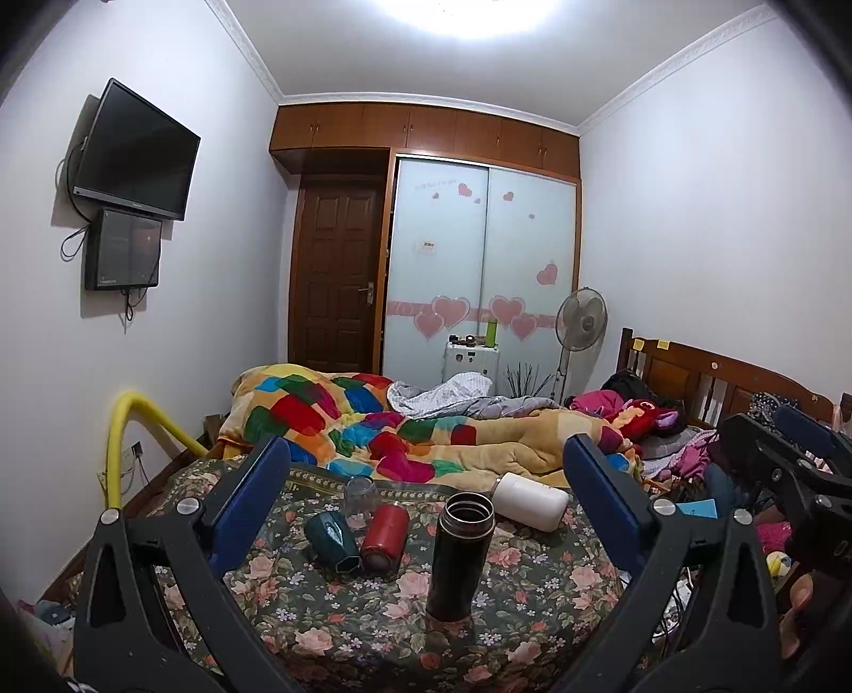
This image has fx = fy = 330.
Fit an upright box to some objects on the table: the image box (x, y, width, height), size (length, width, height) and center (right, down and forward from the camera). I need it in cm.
- black thermos bottle: [426, 492, 69, 130]; [5.9, 3.9, 20.3]; [3.5, 26.9, 32.4] cm
- red cup: [361, 504, 48, 69]; [10.3, 5.7, 6.4]; [-6.2, 31.0, 45.5] cm
- dark green cup: [304, 511, 57, 62]; [7.9, 6.5, 7.3]; [-14.2, 30.8, 42.2] cm

